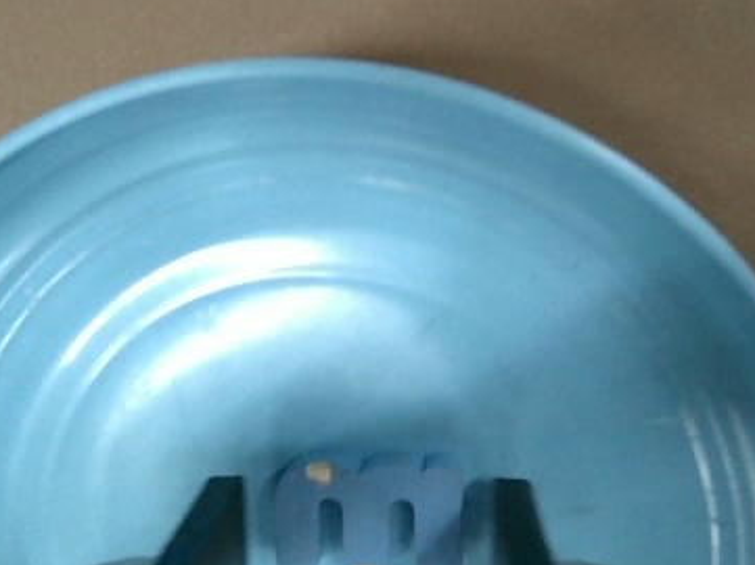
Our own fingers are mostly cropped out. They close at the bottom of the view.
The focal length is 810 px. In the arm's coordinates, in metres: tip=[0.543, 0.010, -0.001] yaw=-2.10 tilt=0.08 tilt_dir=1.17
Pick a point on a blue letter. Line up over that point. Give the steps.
Blue letter: at (371, 513)
Spot straight below the gripper: (365, 550)
Gap right in the image ~ 0.002 m
Gap up in the image ~ 0.010 m
Image right, in the arm's axes = (cos(yaw), sin(yaw)) = (cos(-2.10), sin(-2.10)) = (-0.505, -0.863)
Image up, in the arm's axes = (-sin(yaw), cos(yaw)) = (0.863, -0.505)
Move = gap right * image right + gap up * image up = 0.002 * (-0.505, -0.863) + 0.010 * (0.863, -0.505) = (0.008, -0.007) m
New position = tip + move = (0.543, 0.010) + (0.008, -0.007) = (0.551, 0.003) m
Distance to move = sqrt(0.008**2 + (-0.007)**2) = 0.011 m
Lined up before the move (within 0.02 m)? 0.011 < 0.02, so yes
